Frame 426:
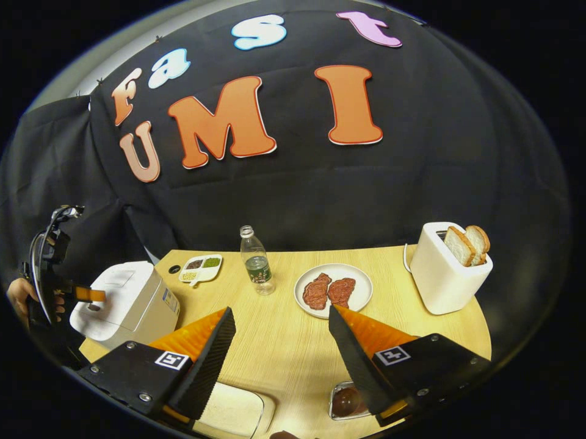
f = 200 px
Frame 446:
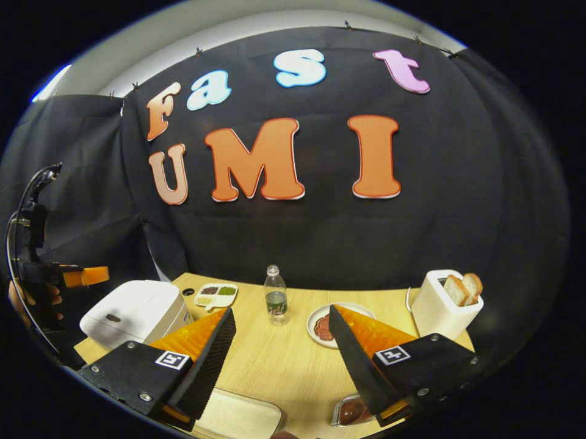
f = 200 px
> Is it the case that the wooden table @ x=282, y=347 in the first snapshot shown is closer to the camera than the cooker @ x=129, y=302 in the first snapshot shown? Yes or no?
no
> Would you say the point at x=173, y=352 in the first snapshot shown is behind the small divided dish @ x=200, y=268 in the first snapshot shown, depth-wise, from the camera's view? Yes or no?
no
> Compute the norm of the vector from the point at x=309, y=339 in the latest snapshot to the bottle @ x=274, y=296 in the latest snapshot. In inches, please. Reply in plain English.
It comes to 6.8 inches.
